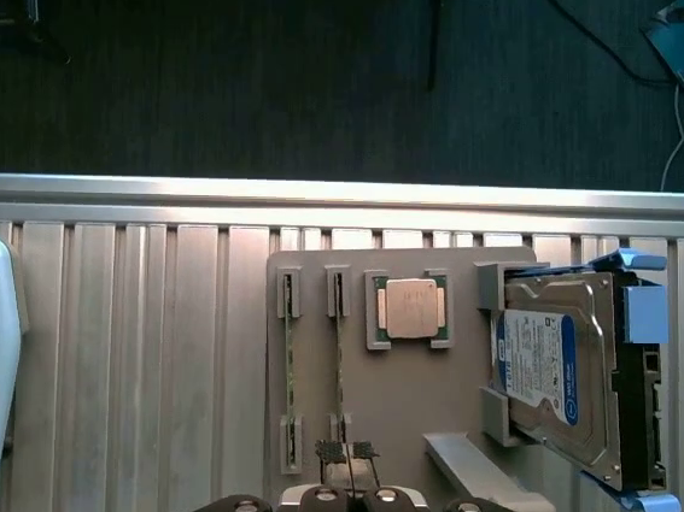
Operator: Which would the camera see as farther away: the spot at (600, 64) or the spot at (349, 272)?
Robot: The farther one is the spot at (600, 64).
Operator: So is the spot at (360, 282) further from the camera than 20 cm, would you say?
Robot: Yes
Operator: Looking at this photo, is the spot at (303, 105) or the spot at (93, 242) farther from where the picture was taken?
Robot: The spot at (303, 105) is farther.
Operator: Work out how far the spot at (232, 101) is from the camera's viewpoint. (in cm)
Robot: About 122.8 cm from the camera.
